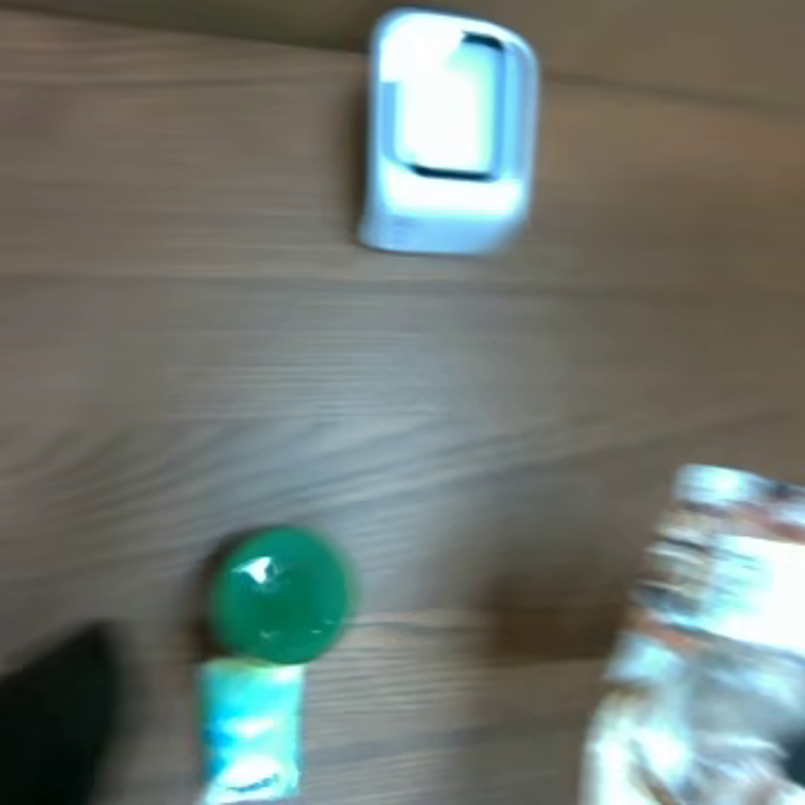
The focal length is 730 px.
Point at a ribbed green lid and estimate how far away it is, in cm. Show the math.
Pixel: (280, 595)
Edge pixels: (209, 595), (352, 595)
Size in the image = 352 - 209 = 143 px
Physical size ≈ 6.7 cm
Distance from the camera = focal length * physical size / size in the image = 730 * 6.7 / 143 = 34.2 cm
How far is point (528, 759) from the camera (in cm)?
45.6
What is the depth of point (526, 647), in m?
0.467
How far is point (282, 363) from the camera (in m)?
0.451
